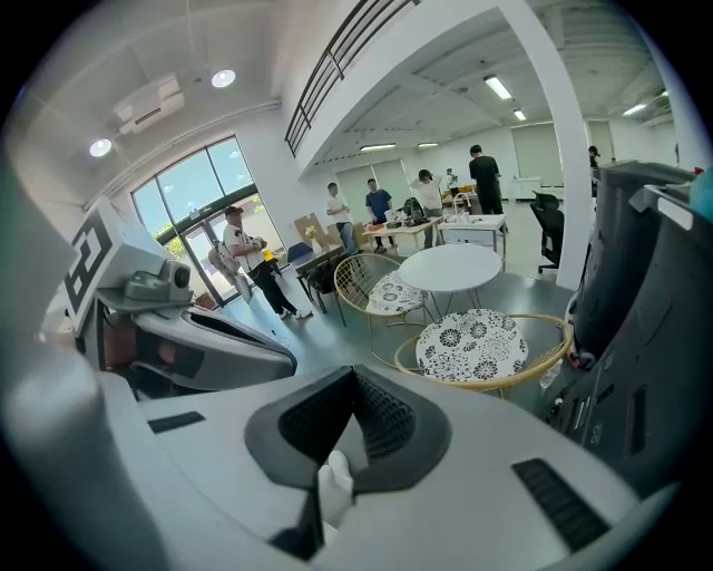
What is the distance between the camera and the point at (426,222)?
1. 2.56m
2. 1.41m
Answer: 1
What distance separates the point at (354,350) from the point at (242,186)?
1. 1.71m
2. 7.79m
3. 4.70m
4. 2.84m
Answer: 3
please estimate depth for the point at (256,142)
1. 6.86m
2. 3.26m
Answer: 2
